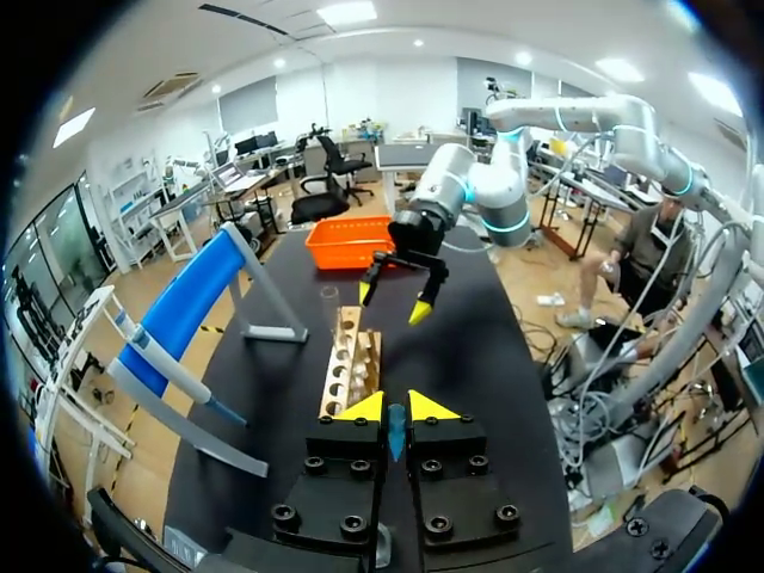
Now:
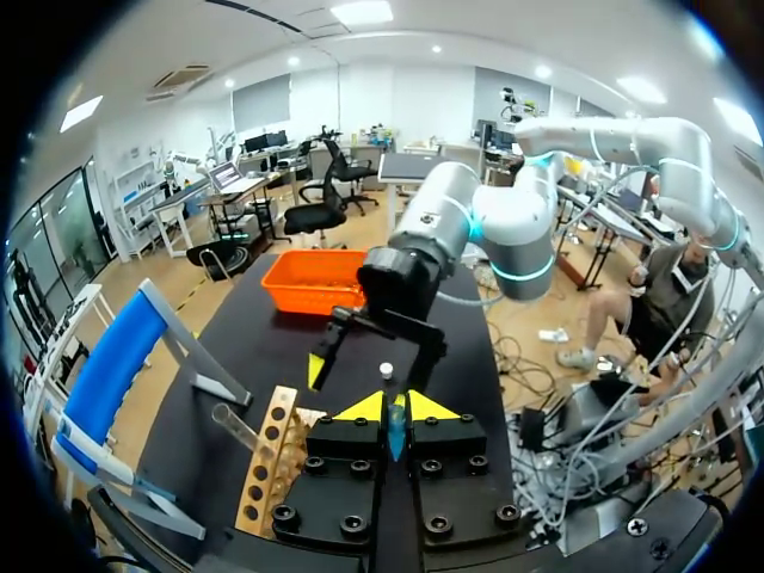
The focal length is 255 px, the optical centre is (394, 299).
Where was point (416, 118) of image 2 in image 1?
[402, 111]
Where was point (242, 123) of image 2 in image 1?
[231, 127]
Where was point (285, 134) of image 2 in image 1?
[275, 135]
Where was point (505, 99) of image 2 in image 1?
[489, 88]
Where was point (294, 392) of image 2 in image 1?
[358, 308]
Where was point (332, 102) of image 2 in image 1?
[319, 100]
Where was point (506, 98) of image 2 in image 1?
[490, 87]
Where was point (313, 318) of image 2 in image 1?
[349, 271]
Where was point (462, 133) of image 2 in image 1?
[448, 121]
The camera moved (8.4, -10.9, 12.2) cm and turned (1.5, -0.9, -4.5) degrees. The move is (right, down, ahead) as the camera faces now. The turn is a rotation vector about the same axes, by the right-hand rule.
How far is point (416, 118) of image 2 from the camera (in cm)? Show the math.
In image 1: (402, 111)
Lens distortion: too large to triangulate
Estimated depth ≈ 391.0 cm
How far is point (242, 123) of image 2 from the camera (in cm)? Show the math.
In image 1: (231, 127)
Lens distortion: too large to triangulate
Estimated depth ≈ 390.8 cm
